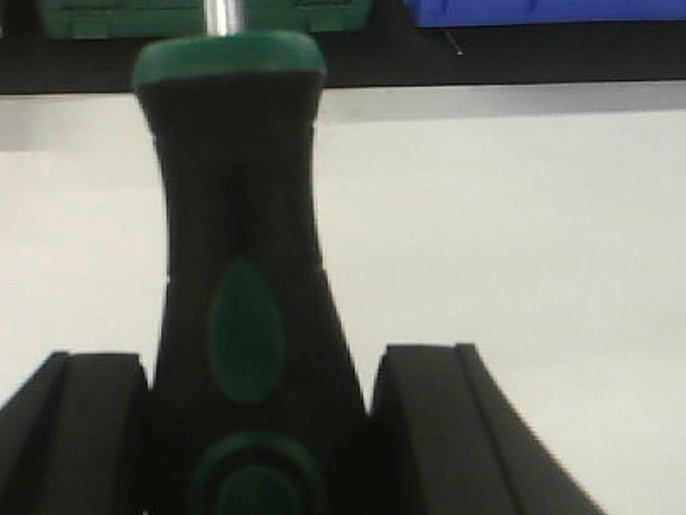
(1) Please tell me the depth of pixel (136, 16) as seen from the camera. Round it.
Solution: 81 cm
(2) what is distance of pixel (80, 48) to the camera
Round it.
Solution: 82 cm
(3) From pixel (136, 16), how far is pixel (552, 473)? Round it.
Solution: 80 cm
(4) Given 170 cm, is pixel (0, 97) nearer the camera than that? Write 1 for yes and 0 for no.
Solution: 1
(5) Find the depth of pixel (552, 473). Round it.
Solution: 9 cm
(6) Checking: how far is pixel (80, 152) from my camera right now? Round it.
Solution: 75 cm
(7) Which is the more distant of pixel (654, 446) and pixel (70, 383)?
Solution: pixel (654, 446)
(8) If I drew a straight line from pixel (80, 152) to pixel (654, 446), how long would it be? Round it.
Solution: 52 cm
